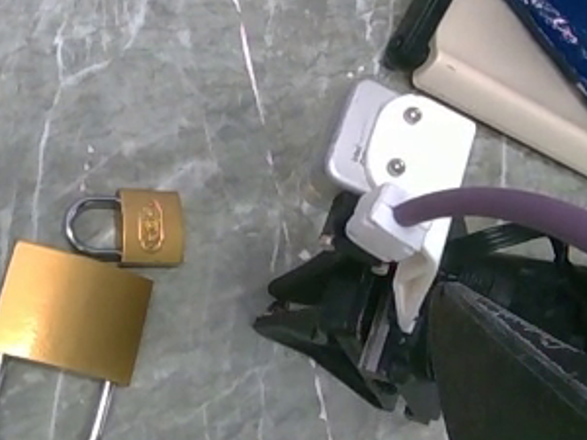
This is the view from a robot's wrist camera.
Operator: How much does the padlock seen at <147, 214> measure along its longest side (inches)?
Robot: 2.2 inches.
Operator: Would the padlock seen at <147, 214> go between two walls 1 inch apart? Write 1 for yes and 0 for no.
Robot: 0
